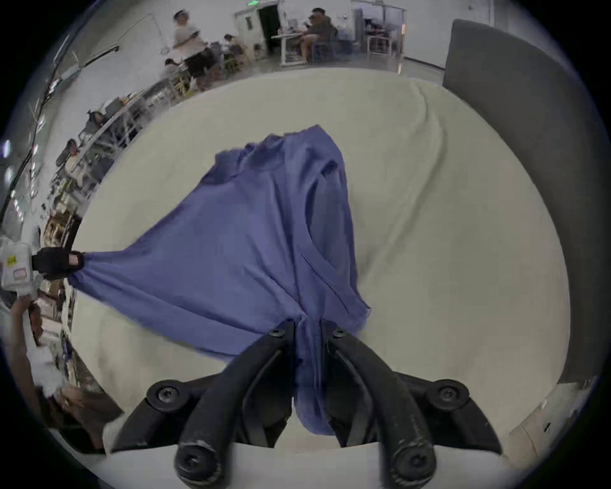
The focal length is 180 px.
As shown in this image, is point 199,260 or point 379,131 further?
point 379,131

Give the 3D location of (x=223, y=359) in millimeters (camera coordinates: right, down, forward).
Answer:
(-103, 145, 184)

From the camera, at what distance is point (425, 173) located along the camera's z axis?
0.847 ft

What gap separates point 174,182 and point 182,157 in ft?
0.336

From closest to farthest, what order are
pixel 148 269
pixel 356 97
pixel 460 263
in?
pixel 460 263
pixel 148 269
pixel 356 97

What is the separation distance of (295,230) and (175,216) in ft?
0.780

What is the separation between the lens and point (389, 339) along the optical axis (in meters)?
0.174

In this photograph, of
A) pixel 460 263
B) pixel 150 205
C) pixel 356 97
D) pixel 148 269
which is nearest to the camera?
pixel 460 263

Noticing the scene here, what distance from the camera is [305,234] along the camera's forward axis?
0.235m

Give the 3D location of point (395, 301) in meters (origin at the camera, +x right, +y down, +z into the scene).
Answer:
(0.106, 0.066, 0.189)

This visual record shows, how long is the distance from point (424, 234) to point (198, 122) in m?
0.723

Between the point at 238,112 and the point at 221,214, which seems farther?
the point at 238,112

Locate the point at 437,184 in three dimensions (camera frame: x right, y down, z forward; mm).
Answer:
(228, -103, 246)

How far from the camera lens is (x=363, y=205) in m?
0.243

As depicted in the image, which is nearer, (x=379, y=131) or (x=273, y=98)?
(x=379, y=131)

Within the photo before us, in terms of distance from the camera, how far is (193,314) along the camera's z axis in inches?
8.47

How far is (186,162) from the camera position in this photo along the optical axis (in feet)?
1.175

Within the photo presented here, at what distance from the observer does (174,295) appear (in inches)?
8.88

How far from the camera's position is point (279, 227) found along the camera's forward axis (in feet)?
0.800

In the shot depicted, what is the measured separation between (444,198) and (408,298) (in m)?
0.181

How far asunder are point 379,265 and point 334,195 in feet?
0.373

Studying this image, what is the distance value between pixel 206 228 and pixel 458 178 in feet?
1.526

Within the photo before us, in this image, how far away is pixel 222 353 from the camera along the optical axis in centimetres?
18.9
